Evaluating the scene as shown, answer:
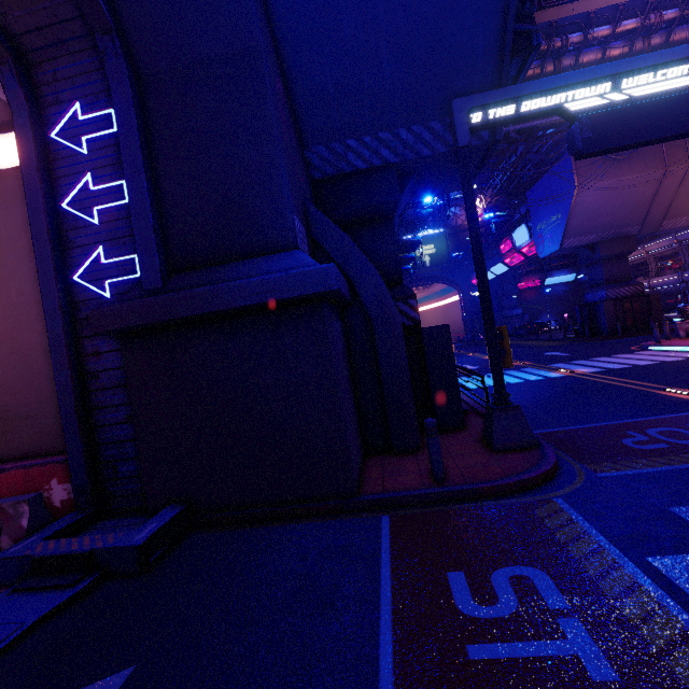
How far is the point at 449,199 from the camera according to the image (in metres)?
22.5

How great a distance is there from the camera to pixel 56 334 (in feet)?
21.8

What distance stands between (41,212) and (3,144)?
291 cm

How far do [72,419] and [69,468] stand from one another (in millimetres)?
969

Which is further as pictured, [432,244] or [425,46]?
[432,244]

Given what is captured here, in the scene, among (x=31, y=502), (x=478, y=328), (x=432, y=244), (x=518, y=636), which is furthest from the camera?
(x=432, y=244)

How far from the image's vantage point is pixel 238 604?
13.1 ft

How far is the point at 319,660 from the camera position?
3121 mm

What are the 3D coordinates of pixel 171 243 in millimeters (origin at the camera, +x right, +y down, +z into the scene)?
(-3333, -1941, 6645)

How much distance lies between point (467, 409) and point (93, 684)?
9234 millimetres

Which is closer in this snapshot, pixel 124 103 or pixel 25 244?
pixel 124 103

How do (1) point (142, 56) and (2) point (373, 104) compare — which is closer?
(1) point (142, 56)

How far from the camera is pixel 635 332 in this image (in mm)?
25984

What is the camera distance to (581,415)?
8.96 m

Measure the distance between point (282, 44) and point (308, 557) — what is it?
983 cm

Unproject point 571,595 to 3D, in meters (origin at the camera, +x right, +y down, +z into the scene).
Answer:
(2.23, 2.47, 3.38)

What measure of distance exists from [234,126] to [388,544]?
24.7 feet

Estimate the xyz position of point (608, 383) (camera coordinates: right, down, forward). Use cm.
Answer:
(914, 136, 1191)

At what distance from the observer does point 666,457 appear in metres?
5.93

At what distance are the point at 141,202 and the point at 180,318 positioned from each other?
95.4 inches

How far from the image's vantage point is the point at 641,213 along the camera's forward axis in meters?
25.5

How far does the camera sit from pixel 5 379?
7582 millimetres

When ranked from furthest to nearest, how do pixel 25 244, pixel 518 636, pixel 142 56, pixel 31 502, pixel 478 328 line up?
pixel 478 328
pixel 25 244
pixel 142 56
pixel 31 502
pixel 518 636
